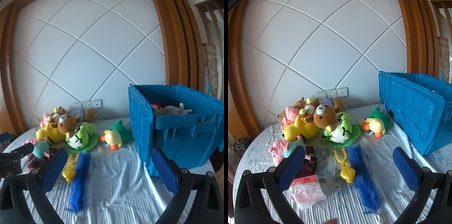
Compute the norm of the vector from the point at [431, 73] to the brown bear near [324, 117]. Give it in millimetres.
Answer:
The distance is about 1132mm.
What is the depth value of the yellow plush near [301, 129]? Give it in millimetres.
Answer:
It's roughly 506mm from the lens.
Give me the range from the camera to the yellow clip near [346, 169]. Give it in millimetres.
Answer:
It's about 341mm away.
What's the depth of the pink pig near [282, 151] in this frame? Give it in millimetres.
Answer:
About 399mm from the camera.
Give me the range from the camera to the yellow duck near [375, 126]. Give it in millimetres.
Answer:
It's about 490mm away.
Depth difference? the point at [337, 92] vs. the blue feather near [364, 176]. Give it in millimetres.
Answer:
Estimated 506mm.
